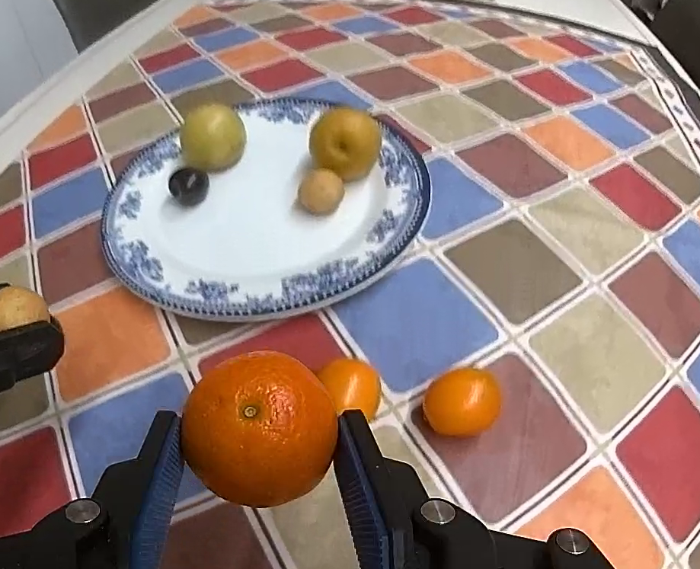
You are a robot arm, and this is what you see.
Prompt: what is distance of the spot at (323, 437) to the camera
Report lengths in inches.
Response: 4.3 inches.

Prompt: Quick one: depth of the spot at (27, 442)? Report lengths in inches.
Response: 7.6 inches.

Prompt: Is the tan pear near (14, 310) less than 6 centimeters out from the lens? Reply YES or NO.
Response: NO.

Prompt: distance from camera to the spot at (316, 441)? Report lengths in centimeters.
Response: 10.7 centimeters.

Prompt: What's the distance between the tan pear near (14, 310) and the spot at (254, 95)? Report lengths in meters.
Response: 0.338 meters.

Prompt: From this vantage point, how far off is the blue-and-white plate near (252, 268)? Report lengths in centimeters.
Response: 26.5 centimeters.

